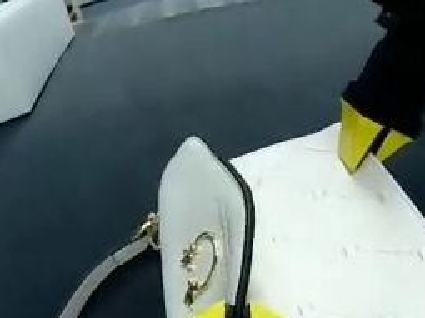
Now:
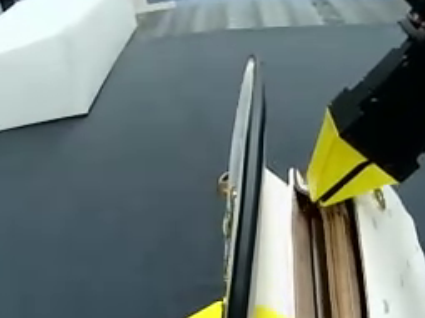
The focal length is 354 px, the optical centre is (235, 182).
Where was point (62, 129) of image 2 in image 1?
[7, 131]
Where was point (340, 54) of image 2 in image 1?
[281, 17]
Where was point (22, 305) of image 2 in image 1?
out of view
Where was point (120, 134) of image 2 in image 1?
[65, 121]
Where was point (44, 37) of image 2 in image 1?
out of view
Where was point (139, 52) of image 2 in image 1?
[78, 53]
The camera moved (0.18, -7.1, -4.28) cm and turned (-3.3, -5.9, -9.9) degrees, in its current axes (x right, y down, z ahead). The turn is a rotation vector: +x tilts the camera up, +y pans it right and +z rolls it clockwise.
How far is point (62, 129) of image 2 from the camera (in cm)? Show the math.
Same point in image 1: (7, 131)
Lens distortion: too large to triangulate
Estimated depth ≈ 51.7 cm
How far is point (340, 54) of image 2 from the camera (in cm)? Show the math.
Same point in image 1: (281, 17)
Lens distortion: too large to triangulate
Estimated depth ≈ 59.3 cm
